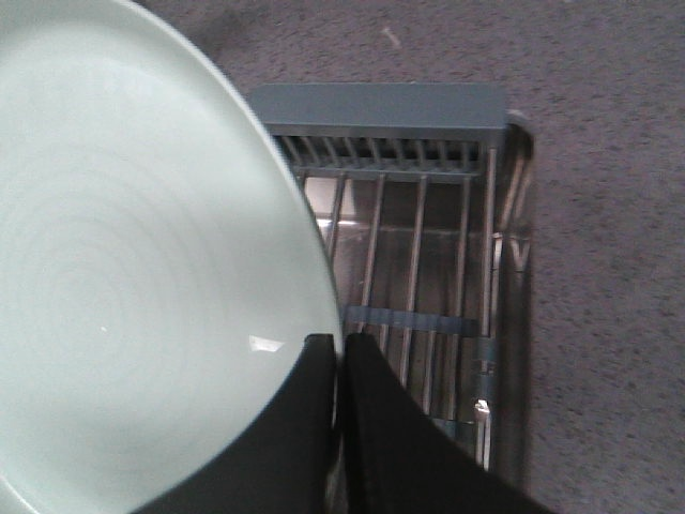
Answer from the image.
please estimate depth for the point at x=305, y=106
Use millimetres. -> 393mm.
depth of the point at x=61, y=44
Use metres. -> 0.143m.
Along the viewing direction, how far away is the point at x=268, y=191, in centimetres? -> 13.6cm.
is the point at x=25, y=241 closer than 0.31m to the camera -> Yes.
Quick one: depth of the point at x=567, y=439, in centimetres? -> 27.9cm.
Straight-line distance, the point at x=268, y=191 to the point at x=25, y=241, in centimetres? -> 8.3cm.
